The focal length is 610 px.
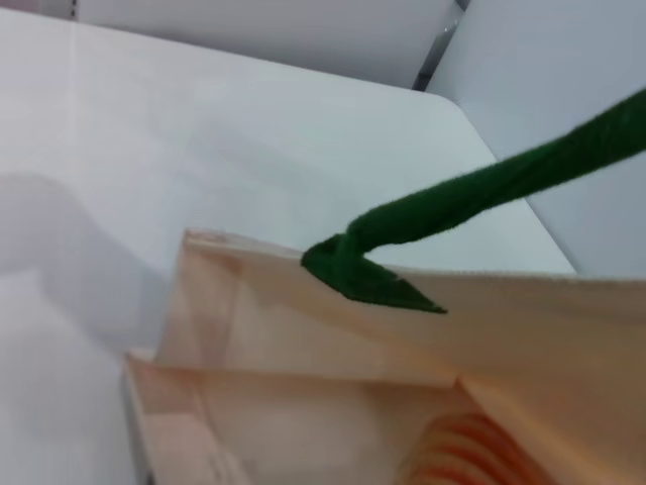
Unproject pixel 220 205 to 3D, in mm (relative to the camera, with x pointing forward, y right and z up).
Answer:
(421, -75, 26)

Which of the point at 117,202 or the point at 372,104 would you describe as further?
the point at 372,104

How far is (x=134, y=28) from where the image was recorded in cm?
54.8

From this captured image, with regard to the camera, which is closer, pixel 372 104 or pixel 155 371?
pixel 155 371

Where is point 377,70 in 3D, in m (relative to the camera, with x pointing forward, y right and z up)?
(0.699, 0.054, 0.198)

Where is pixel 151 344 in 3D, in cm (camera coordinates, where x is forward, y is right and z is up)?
(33.1, -9.6, -5.4)

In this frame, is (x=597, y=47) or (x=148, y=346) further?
(x=597, y=47)

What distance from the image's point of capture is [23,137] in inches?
15.73

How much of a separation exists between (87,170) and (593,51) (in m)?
0.43

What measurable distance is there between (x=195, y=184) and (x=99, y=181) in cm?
6.3

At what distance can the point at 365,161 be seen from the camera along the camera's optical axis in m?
0.53

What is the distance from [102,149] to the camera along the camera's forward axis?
41.9 centimetres

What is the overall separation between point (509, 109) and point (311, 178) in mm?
251

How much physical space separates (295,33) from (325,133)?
0.462ft

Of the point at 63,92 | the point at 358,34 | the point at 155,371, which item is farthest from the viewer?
the point at 358,34

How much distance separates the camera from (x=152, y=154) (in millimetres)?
434

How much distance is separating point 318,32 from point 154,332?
1.315 ft

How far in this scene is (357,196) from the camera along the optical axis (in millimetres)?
489

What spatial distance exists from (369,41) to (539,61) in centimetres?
18.0

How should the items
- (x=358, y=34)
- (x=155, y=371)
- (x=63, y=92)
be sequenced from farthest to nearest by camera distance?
(x=358, y=34), (x=63, y=92), (x=155, y=371)

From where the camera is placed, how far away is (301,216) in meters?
0.45

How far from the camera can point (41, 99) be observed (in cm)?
43.3

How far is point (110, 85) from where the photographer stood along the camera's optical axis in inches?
18.68
